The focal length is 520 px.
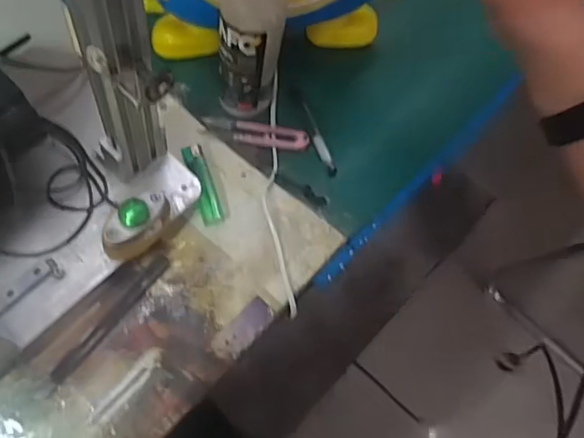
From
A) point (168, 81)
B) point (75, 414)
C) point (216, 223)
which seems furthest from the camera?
point (216, 223)

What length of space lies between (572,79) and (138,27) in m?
0.280

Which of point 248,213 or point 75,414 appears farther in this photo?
point 248,213

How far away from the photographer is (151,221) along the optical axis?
397 millimetres

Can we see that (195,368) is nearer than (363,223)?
Yes

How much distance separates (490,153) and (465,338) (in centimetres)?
40.6

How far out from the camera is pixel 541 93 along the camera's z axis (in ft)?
1.268

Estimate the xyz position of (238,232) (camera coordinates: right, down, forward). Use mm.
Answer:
(-49, 10, 441)

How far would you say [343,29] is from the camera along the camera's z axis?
1.774ft

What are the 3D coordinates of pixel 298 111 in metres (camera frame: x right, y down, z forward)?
(0.001, -0.104, 0.498)

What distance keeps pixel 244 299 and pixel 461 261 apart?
94.6 centimetres

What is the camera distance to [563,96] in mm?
377

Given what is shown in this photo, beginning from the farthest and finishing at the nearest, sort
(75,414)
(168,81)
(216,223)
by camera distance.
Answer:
1. (216,223)
2. (75,414)
3. (168,81)

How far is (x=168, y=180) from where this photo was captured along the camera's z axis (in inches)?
17.15

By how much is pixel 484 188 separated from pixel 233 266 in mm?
951

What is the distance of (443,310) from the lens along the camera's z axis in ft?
4.086

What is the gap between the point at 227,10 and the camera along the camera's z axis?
381mm

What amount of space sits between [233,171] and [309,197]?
0.074m

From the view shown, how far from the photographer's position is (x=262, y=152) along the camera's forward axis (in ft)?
1.567

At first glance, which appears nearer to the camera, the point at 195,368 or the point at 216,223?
the point at 195,368

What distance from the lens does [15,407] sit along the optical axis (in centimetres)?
36.4

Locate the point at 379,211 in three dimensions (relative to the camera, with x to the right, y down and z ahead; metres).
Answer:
(0.068, -0.008, 0.463)

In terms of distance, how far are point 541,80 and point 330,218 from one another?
0.589 feet
